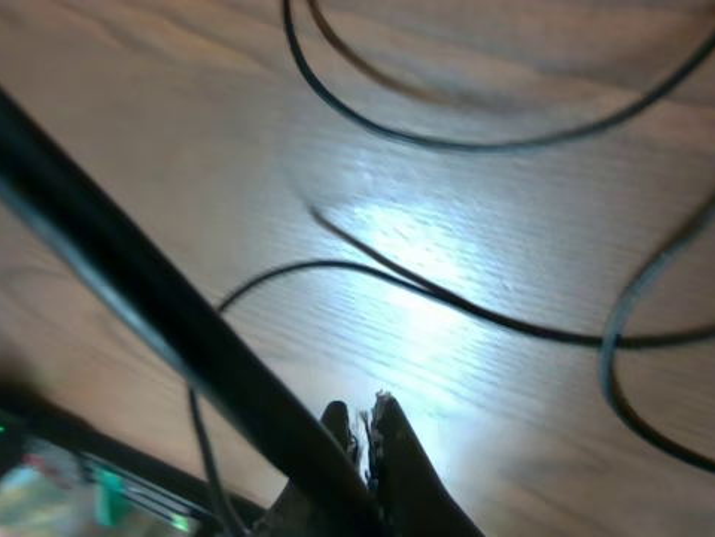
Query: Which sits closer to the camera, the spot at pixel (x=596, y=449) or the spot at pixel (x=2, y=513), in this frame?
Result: spot at pixel (x=596, y=449)
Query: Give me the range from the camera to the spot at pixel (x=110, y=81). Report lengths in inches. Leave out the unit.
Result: 10.7
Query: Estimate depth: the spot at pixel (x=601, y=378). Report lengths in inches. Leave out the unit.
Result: 9.9
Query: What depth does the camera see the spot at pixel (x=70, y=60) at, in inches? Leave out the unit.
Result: 10.8
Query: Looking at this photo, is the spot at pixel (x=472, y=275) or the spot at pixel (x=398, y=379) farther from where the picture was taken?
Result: spot at pixel (x=398, y=379)
